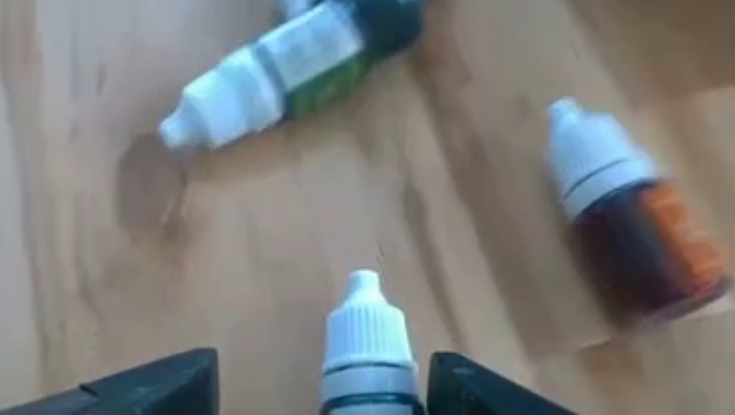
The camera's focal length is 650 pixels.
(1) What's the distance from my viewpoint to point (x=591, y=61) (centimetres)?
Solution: 16.8 cm
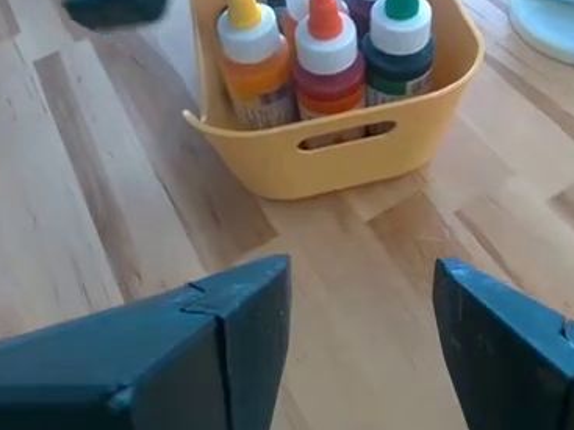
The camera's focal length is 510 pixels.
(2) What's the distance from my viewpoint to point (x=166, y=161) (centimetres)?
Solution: 32.2 cm
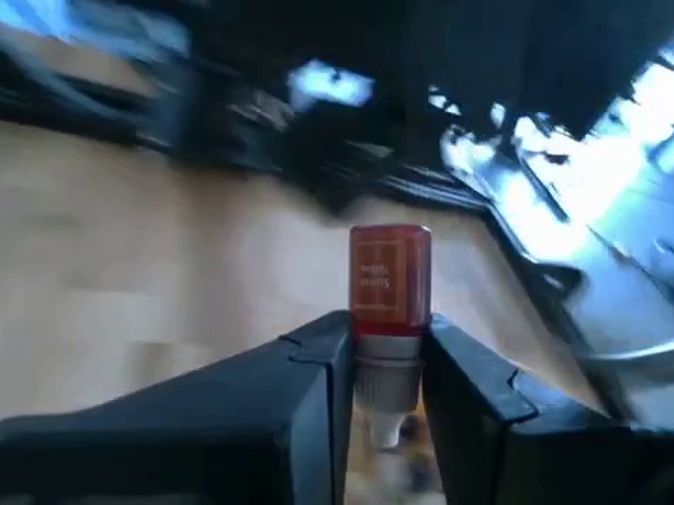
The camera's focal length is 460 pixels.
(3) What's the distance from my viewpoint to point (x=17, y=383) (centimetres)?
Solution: 25.3 cm
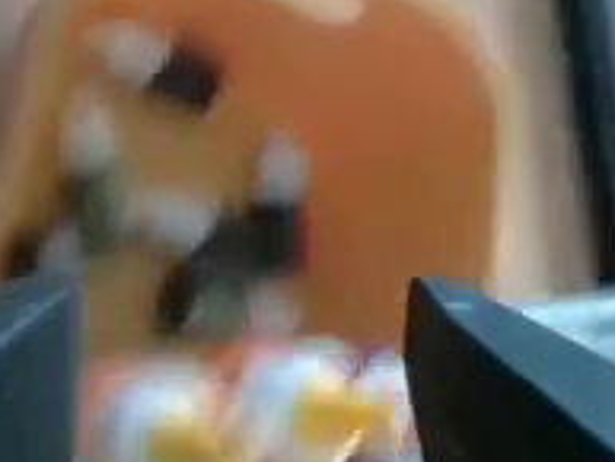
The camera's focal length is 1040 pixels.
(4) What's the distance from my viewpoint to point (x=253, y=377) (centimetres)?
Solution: 23.1 cm
